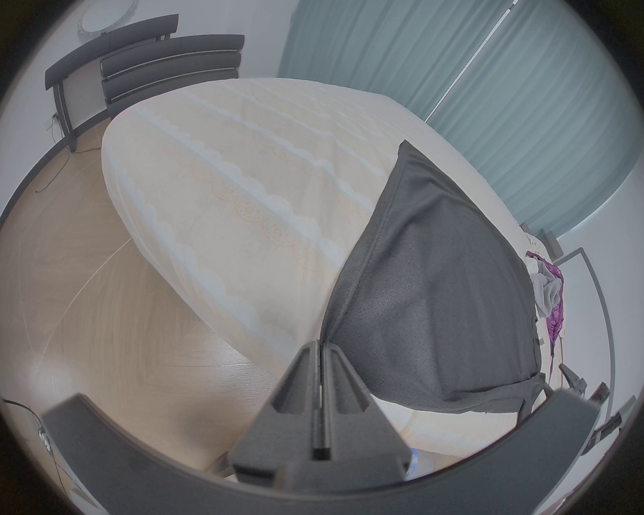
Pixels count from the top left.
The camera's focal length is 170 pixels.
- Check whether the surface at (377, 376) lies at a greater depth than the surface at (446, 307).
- No
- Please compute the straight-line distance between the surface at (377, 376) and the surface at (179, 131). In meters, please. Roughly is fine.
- 0.30 m
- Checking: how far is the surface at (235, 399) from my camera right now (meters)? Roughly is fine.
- 0.36 m
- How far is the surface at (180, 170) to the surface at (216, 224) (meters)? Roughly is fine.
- 0.07 m
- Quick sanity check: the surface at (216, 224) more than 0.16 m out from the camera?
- No
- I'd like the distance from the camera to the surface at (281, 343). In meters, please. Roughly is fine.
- 0.10 m
